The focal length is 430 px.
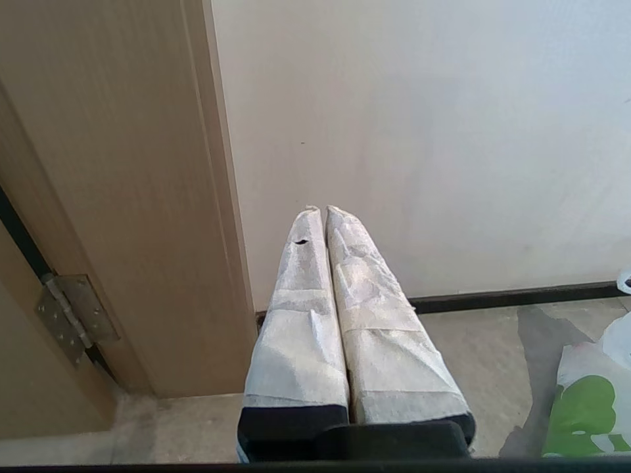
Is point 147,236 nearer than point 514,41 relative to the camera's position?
Yes

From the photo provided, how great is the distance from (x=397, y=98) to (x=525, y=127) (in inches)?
8.41

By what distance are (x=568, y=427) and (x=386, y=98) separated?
560 millimetres

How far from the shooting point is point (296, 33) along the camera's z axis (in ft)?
1.751

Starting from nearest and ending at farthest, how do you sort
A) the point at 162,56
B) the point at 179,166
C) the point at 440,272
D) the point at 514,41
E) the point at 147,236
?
the point at 162,56
the point at 179,166
the point at 147,236
the point at 514,41
the point at 440,272

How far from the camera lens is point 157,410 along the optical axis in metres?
0.754

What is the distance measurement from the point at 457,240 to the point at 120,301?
23.44 inches

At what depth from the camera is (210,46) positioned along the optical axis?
0.393 meters

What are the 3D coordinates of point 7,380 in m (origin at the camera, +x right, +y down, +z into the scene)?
(-0.448, 0.210, 0.587)

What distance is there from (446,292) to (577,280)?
0.289m

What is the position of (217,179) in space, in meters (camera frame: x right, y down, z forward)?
(-0.111, -0.064, 0.475)

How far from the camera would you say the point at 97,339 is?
656 millimetres

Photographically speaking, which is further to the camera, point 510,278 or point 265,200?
point 510,278

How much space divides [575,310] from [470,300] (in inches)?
9.10

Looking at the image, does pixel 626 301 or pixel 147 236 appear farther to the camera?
pixel 626 301

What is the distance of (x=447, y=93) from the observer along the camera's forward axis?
0.615 m

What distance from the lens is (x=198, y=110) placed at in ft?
1.358

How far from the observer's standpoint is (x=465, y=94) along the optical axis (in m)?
0.620

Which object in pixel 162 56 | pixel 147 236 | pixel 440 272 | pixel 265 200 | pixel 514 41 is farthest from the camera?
pixel 440 272

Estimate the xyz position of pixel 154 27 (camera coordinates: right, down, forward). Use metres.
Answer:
(-0.138, -0.180, 0.361)

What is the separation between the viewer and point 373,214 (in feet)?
2.462

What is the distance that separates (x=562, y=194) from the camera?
776 mm

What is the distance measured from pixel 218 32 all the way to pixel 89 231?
0.946 ft
